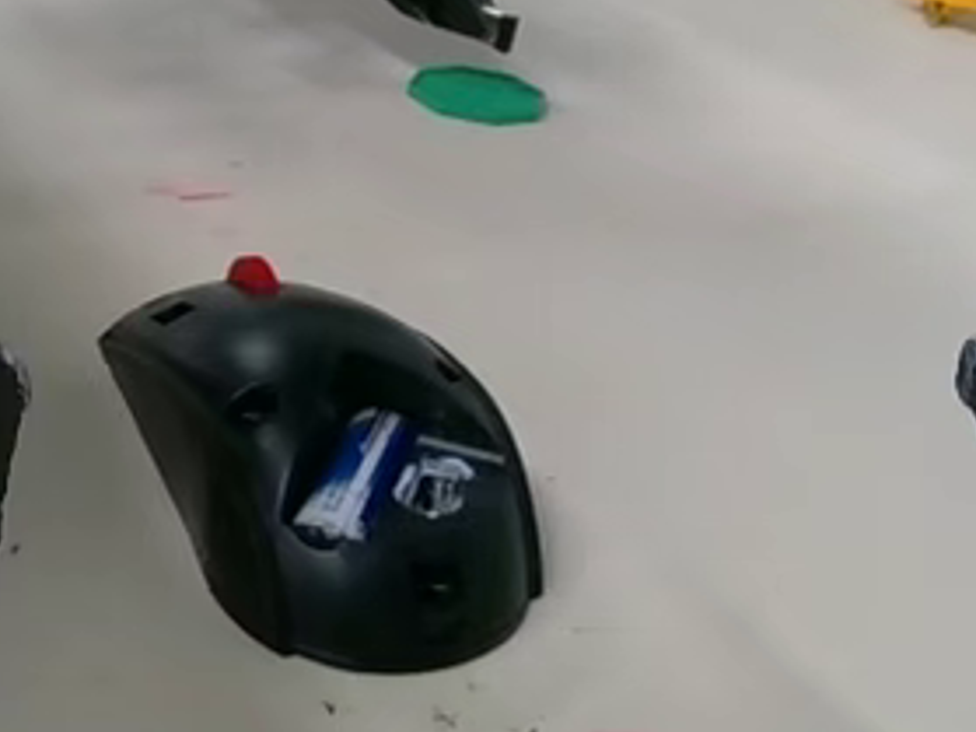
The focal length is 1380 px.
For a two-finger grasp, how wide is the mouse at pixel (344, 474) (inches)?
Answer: 2.3 in
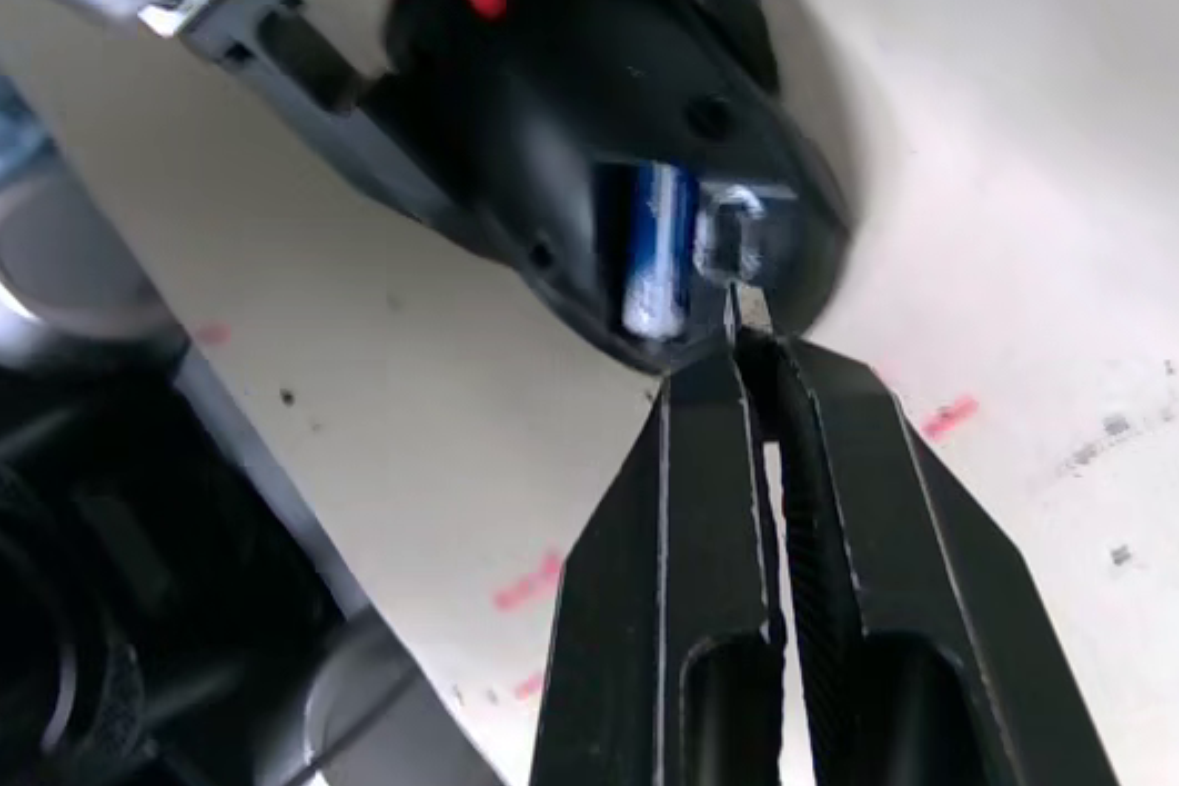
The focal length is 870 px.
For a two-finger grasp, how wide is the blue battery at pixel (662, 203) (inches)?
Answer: 0.5 in
